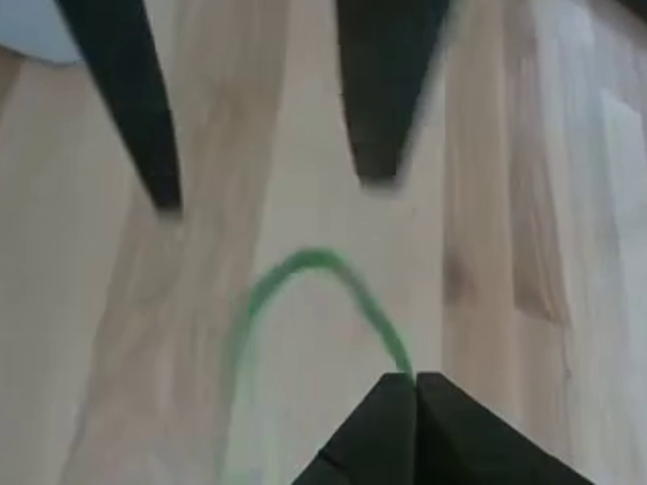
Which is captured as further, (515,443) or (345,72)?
(345,72)

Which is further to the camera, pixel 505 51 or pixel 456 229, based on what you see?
pixel 505 51

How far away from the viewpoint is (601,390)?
1.040ft

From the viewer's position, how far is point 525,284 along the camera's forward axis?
1.038 ft

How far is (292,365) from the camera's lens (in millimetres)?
232

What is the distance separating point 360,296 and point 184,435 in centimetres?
8.9

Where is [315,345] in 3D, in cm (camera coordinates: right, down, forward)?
(-0.3, 3.7, 24.0)

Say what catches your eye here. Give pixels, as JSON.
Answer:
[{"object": "green rubber band", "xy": [309, 351]}]

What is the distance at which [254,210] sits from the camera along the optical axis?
24.8 cm

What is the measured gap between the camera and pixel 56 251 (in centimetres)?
20.3

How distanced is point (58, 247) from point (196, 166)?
5.9 centimetres

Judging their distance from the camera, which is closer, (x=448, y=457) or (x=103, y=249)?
(x=448, y=457)

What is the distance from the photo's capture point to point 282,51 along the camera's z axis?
0.288m

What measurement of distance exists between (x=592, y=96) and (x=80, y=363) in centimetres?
35.7

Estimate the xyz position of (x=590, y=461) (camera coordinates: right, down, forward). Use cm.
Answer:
(12.3, 10.1, 29.4)

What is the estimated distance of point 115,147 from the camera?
0.746 ft

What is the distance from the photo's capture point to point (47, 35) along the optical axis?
21.4 cm

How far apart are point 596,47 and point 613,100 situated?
0.042m
